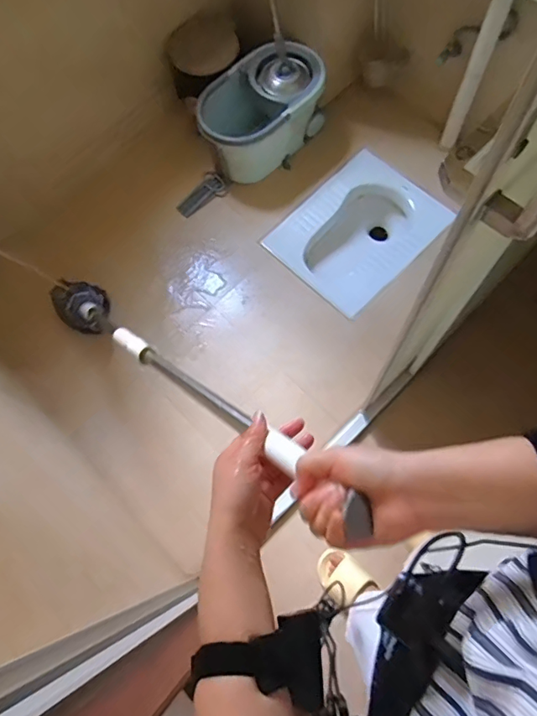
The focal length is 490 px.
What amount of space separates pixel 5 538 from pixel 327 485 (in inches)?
20.90

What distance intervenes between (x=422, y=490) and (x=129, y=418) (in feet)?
4.00

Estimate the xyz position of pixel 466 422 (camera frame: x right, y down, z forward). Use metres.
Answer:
(0.735, 0.238, 1.817)

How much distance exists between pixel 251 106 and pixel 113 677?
60.95 inches

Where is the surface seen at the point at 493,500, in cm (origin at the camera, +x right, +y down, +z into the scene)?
(15.2, 9.6, 33.1)

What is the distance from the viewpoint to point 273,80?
1.52 meters

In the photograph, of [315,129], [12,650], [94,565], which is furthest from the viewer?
[315,129]

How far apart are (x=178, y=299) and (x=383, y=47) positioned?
3.314ft

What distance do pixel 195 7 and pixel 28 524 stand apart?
160.6cm

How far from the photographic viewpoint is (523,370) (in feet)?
5.49

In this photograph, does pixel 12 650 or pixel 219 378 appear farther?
pixel 219 378

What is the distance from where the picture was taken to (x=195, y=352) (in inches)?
59.98

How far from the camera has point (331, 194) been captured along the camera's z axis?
162.1cm

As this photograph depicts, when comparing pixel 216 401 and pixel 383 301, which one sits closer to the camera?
pixel 216 401

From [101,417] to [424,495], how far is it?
48.77 inches

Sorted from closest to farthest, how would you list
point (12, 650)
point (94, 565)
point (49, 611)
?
1. point (12, 650)
2. point (49, 611)
3. point (94, 565)

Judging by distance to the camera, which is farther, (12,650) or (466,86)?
(466,86)

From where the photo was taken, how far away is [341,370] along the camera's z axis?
1.50m

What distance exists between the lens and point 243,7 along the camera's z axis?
148.5 centimetres

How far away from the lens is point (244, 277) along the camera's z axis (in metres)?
1.57

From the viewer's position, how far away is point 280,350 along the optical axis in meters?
1.53

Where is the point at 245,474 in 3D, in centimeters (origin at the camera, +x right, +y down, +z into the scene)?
(-2.1, 10.4, 43.7)

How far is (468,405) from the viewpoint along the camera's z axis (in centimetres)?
180.7
